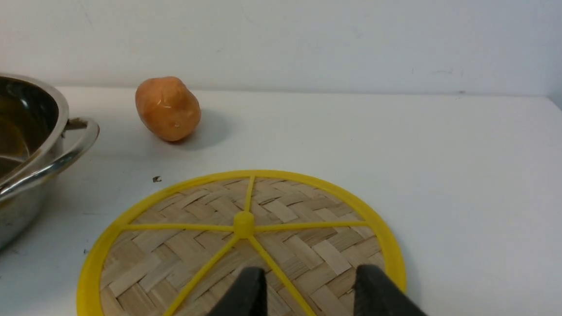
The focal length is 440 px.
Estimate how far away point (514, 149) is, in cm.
45.5
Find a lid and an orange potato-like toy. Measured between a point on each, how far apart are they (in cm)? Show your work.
Lid: pixel (195, 244), depth ~ 31.4 cm
Orange potato-like toy: pixel (168, 108), depth ~ 43.2 cm
Difference in the image plane ~ 12.8 cm
Depth difference = 43.2 - 31.4 = 11.8 cm
Straight-line distance = sqrt(difference in the image plane**2 + depth difference**2) = sqrt(12.8**2 + 11.8**2) = 17.4 cm
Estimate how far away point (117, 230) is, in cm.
33.5
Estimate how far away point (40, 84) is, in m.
0.396
